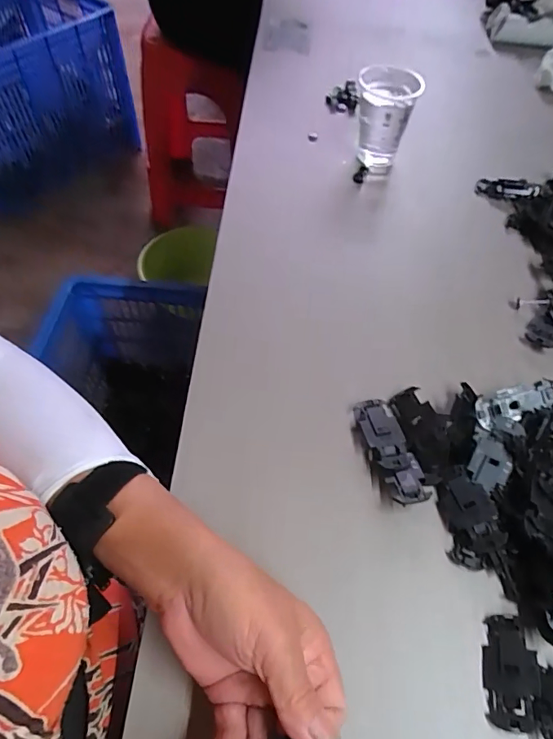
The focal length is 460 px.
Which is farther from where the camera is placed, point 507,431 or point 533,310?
point 533,310

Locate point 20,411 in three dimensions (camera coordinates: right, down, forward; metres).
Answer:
(-0.153, 0.030, 0.281)

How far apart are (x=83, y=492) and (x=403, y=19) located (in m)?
0.816

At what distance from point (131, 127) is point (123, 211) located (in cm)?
33.6

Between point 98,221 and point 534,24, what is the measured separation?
141.6 centimetres

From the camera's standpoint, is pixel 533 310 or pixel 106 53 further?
pixel 106 53

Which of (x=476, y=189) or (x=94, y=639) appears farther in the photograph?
(x=476, y=189)

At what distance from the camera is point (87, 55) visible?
1.666m

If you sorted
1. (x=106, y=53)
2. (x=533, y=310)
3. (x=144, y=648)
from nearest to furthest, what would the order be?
(x=144, y=648) < (x=533, y=310) < (x=106, y=53)

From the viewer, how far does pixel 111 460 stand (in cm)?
27.3

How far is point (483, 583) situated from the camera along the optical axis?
0.911 ft

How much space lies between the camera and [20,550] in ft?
0.668

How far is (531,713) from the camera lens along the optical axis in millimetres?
221

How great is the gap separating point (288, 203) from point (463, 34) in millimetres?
392

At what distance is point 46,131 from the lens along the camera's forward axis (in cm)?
166.1

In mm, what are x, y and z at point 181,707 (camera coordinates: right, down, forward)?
(-55, 196, 232)

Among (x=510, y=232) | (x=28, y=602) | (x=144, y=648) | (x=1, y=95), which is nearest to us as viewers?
(x=28, y=602)

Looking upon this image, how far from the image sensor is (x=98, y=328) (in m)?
0.993

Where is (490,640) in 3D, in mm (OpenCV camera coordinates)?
(136, 173, 256)

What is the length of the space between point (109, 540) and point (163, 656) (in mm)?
78

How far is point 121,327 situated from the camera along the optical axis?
988 millimetres

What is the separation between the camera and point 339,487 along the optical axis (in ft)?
1.085

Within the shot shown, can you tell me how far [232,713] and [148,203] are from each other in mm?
1733
